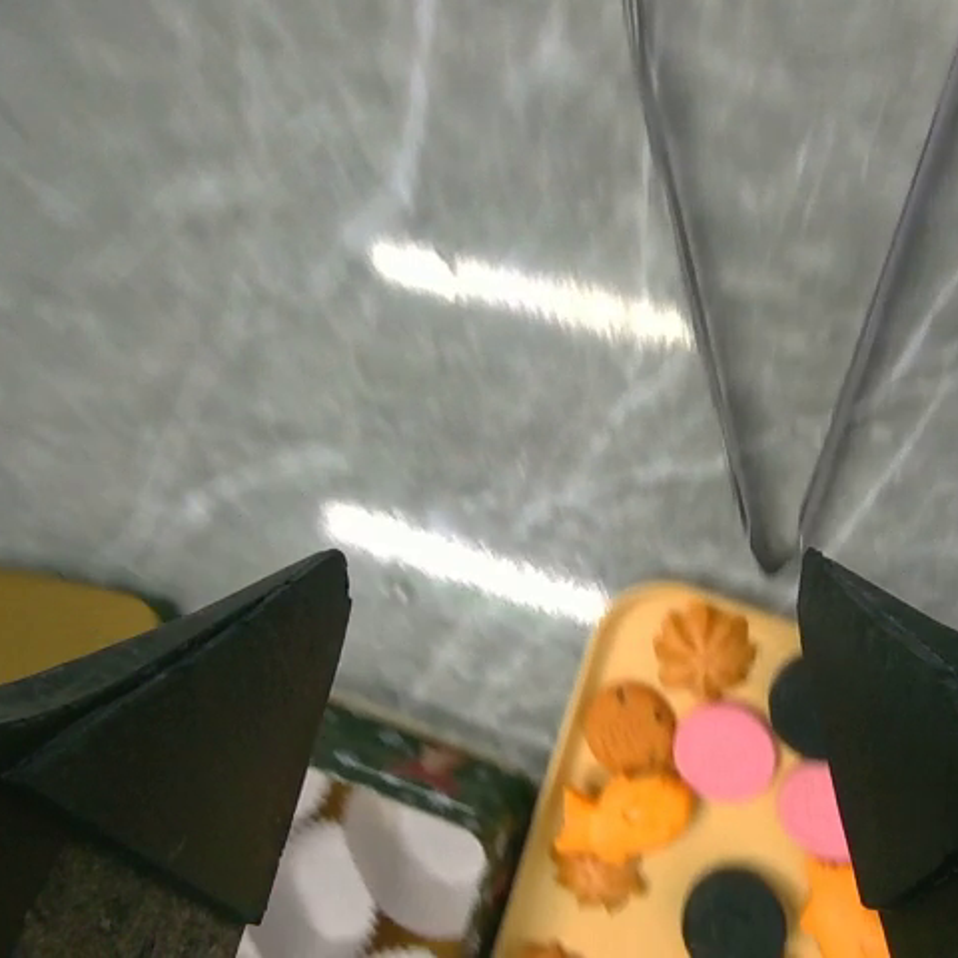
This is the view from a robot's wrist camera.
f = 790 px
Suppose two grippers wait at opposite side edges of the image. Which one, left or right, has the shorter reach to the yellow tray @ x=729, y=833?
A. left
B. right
B.
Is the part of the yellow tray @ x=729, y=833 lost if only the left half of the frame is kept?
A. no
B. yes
B.
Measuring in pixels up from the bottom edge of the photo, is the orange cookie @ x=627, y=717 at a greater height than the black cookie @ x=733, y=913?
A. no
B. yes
B.
